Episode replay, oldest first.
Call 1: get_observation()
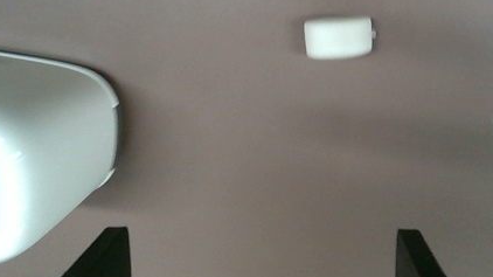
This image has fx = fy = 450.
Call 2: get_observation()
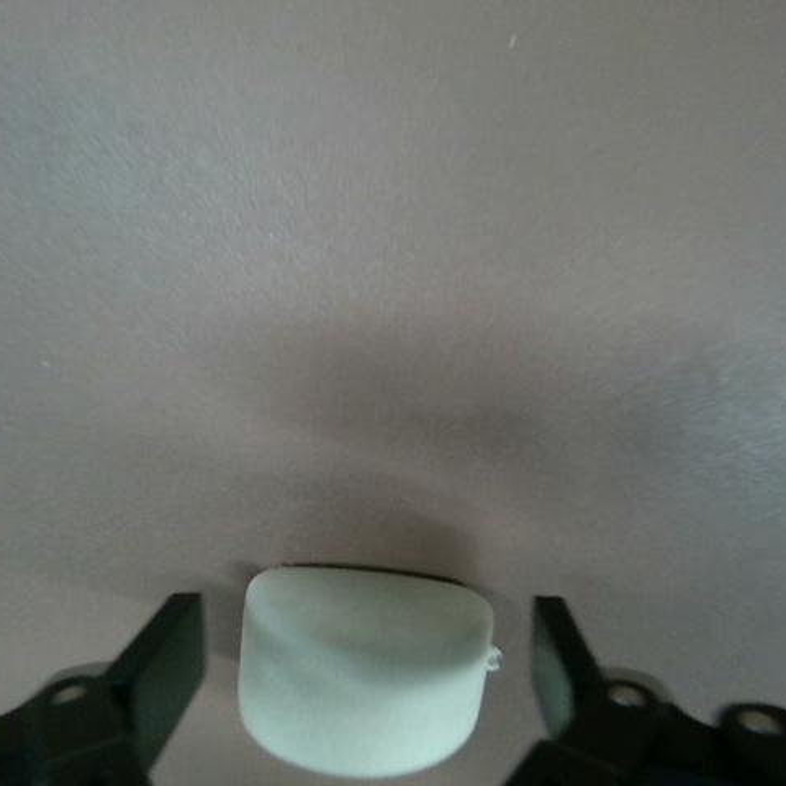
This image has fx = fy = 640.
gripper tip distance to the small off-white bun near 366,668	2.6 centimeters.
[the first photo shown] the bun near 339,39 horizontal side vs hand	Right.
